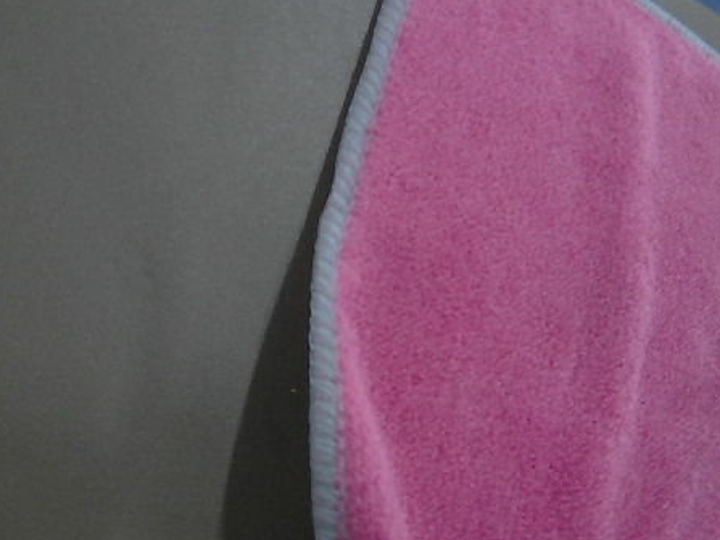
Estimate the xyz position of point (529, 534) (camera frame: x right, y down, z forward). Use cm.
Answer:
(4.5, 7.0, 19.8)

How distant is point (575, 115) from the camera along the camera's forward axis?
231 millimetres

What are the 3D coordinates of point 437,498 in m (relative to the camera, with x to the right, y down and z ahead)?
(0.019, 0.057, 0.187)

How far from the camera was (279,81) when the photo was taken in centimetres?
19.2

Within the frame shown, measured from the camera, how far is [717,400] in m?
0.239

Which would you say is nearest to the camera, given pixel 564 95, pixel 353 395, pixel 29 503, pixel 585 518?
pixel 29 503

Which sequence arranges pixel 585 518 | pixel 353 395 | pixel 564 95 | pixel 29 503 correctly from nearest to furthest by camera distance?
pixel 29 503
pixel 353 395
pixel 585 518
pixel 564 95

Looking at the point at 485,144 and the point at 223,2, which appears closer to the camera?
the point at 223,2

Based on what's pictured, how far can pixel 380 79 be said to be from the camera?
0.203 metres

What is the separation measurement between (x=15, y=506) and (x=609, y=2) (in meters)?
0.226

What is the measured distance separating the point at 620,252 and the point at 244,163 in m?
0.117

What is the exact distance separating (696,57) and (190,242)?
0.634ft

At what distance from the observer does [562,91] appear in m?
0.231

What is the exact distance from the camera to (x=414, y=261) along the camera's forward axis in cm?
19.7

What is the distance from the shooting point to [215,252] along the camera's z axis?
0.176 metres

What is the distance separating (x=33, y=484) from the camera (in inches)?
5.93

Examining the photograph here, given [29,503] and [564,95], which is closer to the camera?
[29,503]

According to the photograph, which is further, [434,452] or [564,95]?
[564,95]

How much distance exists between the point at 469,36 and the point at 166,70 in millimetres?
90

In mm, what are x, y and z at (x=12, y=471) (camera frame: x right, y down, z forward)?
(-71, 41, 149)

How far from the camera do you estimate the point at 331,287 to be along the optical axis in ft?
0.604

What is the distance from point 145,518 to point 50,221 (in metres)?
0.067

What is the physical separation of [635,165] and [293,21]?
0.379 ft
